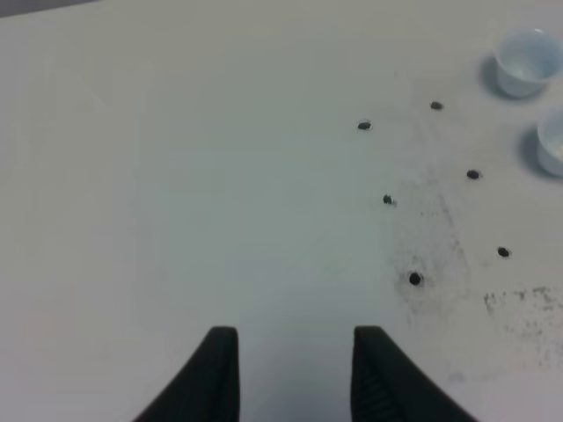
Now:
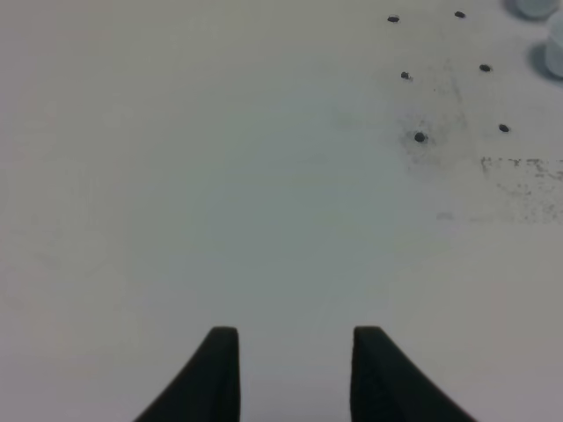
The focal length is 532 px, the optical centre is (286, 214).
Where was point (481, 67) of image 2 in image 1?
[469, 174]
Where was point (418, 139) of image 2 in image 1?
[413, 281]
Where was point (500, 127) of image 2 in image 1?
[499, 250]
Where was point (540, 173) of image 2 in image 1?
[549, 305]
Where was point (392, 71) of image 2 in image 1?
[375, 194]
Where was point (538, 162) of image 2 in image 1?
[545, 290]
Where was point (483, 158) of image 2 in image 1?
[486, 295]
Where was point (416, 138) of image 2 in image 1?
[411, 280]
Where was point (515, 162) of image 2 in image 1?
[521, 294]
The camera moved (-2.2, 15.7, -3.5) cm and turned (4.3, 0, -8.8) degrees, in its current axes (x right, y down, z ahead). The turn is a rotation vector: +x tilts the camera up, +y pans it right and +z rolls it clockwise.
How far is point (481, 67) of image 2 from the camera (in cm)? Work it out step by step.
In image 1: (469, 174)
Lens distortion: small
Corrected for the turn = (469, 174) rotated by (-4.3, 0, 8.8) degrees = (470, 242)
Shift in y = 242 - 67 = 175 px
Pixels from centre = 242 - 214 = 28 px
Depth = (focal length * move down - pixels from centre * move ahead) / shift = (532 * 15.7 - 28 * (-3.5)) / 175 = (8352.4 - (-98)) / 175 = 8450.4 / 175 = 48.3 cm
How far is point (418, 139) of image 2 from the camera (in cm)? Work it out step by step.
In image 1: (413, 281)
Lens distortion: small
Corrected for the turn = (413, 281) rotated by (-4.3, 0, 8.8) degrees = (400, 341)
Shift in y = 341 - 139 = 202 px
Pixels from centre = 341 - 214 = 127 px
Depth = (focal length * move down - pixels from centre * move ahead) / shift = (532 * 15.7 - 127 * (-3.5)) / 202 = (8352.4 - (-444.5)) / 202 = 8796.9 / 202 = 43.5 cm
